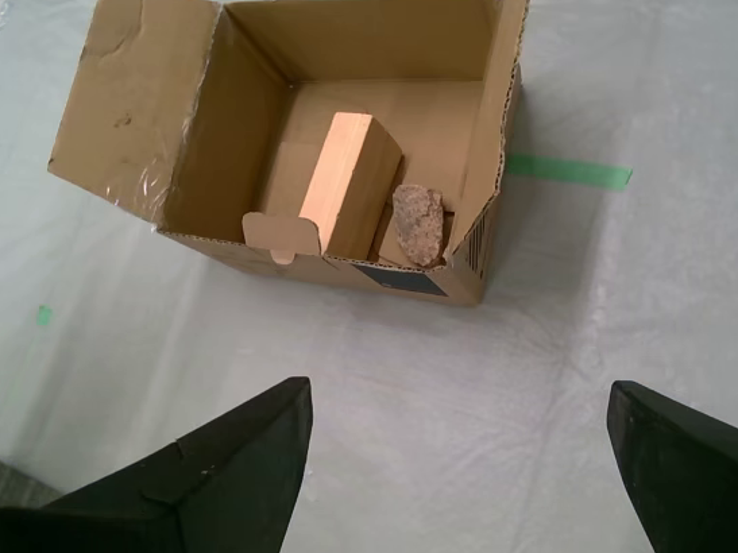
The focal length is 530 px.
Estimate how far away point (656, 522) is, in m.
0.089
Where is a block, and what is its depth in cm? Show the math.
Pixel: (359, 158)
Opposite edges: (314, 172), (386, 197)
Span in the image = sqrt((386 - 314)**2 + (197 - 172)**2) = 76 px
True span ~ 6.2 cm
Depth = focal length * true span / span in the image = 530 * 6.2 / 76 = 43.2 cm
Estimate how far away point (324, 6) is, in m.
0.396
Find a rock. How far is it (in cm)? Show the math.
Pixel: (416, 202)
Opposite edges: (395, 225), (443, 225)
Span in the image = 443 - 395 = 48 px
True span ~ 3.9 cm
Depth = focal length * true span / span in the image = 530 * 3.9 / 48 = 43.1 cm
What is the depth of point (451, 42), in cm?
41.0
